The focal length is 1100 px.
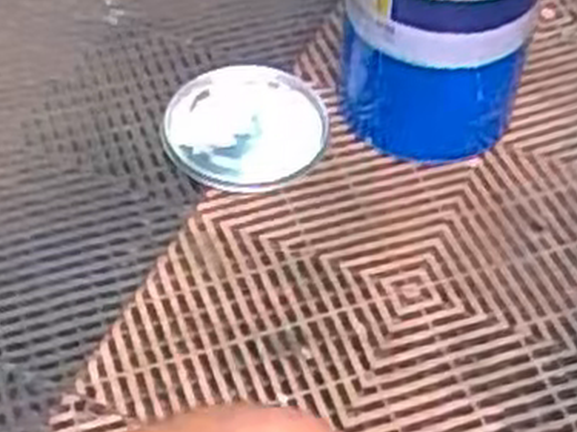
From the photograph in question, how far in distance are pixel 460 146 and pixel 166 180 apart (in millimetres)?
265

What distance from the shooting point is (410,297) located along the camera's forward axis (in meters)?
0.898

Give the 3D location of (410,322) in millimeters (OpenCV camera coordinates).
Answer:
(97, 85, 885)

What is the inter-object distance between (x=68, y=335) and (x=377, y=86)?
1.114 ft

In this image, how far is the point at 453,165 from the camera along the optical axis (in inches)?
38.88

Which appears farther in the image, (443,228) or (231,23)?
(231,23)

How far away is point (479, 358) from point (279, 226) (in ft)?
0.682

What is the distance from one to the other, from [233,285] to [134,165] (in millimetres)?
168

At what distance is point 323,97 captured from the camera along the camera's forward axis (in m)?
1.059

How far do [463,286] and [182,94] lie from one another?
0.325 metres

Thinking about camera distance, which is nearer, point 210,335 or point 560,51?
point 210,335

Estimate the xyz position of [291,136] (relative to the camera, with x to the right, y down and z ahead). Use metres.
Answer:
(0.003, -0.073, 1.006)

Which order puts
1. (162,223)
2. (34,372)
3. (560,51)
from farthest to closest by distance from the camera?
(560,51), (162,223), (34,372)

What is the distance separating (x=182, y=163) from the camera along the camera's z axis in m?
0.996

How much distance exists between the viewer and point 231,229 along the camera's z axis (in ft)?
3.096

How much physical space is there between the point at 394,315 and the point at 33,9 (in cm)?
52.6

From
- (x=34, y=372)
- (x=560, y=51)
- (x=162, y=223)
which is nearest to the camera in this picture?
(x=34, y=372)

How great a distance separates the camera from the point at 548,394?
0.845 m

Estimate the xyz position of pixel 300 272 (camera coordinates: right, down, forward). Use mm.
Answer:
(10, 47, 910)

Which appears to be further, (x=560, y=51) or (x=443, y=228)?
(x=560, y=51)

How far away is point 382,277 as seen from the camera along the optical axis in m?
0.908

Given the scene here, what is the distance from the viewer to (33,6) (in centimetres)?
114.1

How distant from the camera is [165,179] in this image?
985mm
